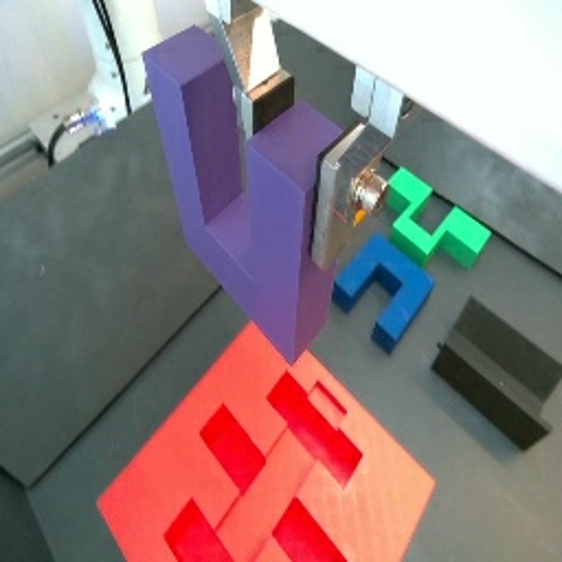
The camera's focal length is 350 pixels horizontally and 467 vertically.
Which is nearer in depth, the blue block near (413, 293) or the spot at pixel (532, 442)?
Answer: the spot at pixel (532, 442)
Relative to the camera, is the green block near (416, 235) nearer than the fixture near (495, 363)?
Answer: no
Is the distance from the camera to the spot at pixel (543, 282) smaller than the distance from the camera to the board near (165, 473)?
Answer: no
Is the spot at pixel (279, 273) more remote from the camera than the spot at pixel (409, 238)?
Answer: no
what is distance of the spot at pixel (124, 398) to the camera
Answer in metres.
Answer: roughly 0.426 m
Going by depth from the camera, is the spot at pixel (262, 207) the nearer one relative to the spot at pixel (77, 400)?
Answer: yes
